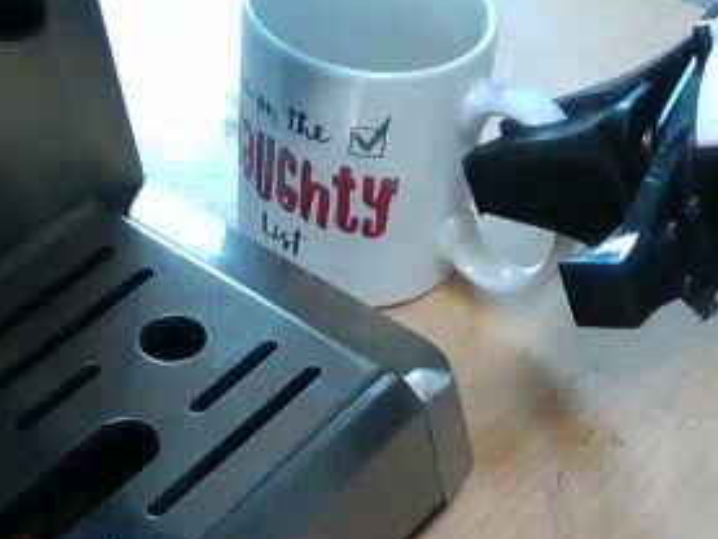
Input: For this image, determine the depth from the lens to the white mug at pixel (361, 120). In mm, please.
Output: That's 464 millimeters.
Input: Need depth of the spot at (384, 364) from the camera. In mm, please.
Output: 432 millimeters, roughly.
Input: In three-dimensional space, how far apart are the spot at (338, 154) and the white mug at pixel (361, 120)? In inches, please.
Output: Close to 0.6 inches.
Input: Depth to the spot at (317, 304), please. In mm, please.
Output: Roughly 454 millimeters.
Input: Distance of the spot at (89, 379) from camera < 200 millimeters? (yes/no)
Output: No.
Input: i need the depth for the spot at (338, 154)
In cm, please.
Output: Depth: 47.2 centimeters.
